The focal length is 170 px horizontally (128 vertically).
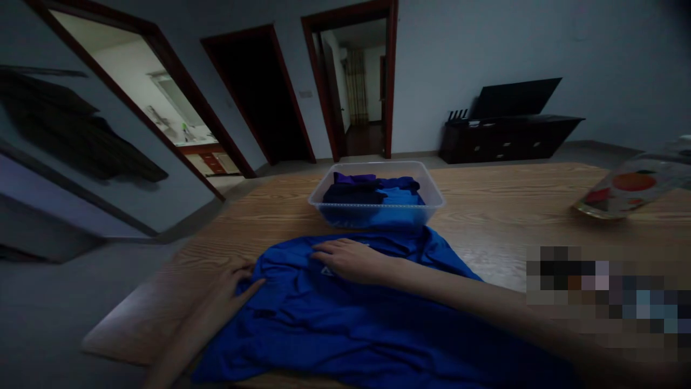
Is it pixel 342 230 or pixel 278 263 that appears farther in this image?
pixel 342 230

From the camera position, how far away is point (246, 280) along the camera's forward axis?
35.5 centimetres

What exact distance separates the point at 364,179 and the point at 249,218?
1.435ft

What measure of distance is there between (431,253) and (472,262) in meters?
0.081

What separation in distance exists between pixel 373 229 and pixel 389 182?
0.210m

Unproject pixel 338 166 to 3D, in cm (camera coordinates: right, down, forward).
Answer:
(-1.1, -12.9, 59.6)

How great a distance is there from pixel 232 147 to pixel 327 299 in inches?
115.75

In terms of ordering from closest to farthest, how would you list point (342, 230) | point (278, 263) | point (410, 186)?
point (278, 263) < point (342, 230) < point (410, 186)

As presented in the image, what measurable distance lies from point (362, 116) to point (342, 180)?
6823mm

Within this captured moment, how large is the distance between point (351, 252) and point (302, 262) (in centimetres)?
13.5

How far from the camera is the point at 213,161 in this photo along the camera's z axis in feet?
9.747

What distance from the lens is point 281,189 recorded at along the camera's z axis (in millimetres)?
753

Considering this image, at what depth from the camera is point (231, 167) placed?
9.708ft

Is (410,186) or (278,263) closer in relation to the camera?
(278,263)

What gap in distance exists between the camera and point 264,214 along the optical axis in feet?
1.931

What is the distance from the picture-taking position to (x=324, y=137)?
2553 millimetres

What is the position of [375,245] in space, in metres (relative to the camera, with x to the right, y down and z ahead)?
(0.080, 0.166, 0.397)

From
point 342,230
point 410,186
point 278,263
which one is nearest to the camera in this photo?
point 278,263

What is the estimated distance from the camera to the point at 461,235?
401mm

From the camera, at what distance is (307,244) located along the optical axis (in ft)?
1.358

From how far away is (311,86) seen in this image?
2.069 m

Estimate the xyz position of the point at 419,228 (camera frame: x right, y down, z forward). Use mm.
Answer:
(186, 112, 396)
